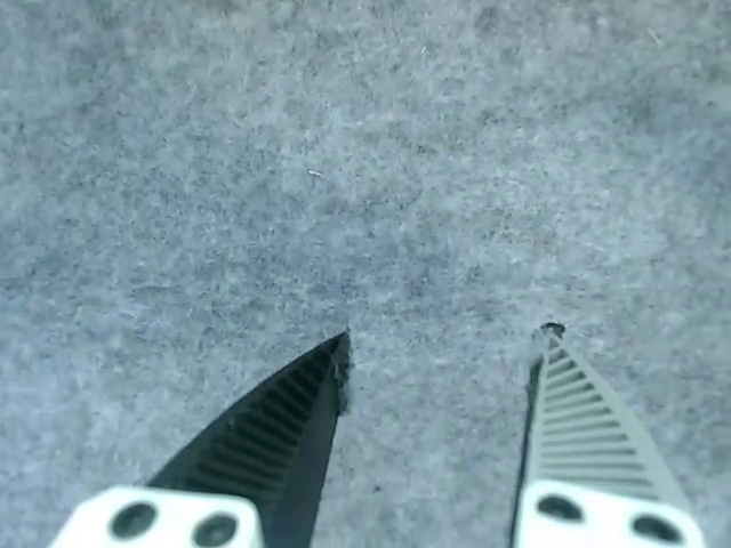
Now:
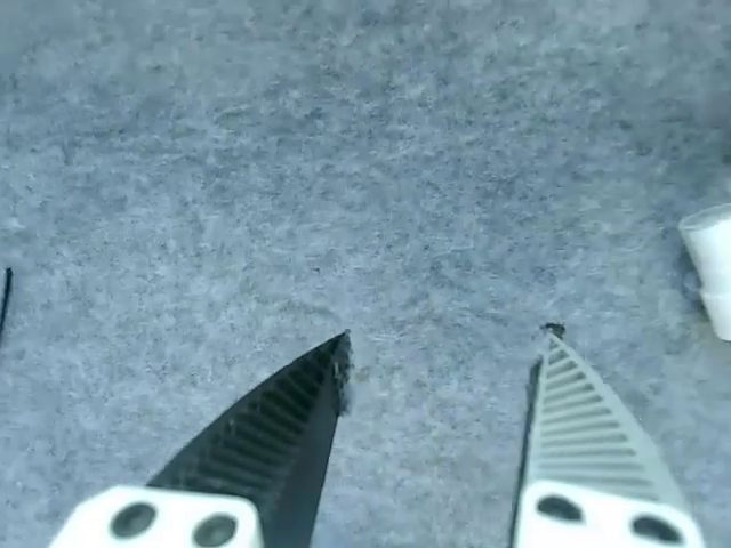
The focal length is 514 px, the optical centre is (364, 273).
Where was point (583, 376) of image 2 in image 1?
on the gripper
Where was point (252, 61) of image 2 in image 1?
[190, 230]
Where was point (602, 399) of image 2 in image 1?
on the gripper
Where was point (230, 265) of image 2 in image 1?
[118, 476]
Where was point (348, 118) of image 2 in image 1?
[299, 314]
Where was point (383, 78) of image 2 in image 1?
[346, 274]
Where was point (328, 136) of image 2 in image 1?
[270, 332]
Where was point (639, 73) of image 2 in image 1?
[654, 315]
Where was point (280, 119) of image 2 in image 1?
[213, 303]
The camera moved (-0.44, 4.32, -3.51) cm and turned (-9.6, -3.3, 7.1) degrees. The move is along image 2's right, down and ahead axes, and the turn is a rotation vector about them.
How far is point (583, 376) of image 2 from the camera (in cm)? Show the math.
Same point in image 1: it moves with the camera, so can't triangulate
Estimated depth ≈ 10.7 cm
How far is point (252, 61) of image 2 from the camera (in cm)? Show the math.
Same point in image 1: (190, 230)
Lens distortion: small
Without the rotation = (190, 230) rotated by (9.6, 3.3, -7.1) degrees = (209, 164)
Parallax in y = 164 - 61 = 103 px
Pixels from centre = 164 - 273 = -109 px
Depth = (focal length · move down - pixels from centre · move ahead) / parallax = (514 · 4.32 - (-109) · (-3.51)) / 103 = (2220.48 - 382.59) / 103 = 1837.89 / 103 = 17.8 cm
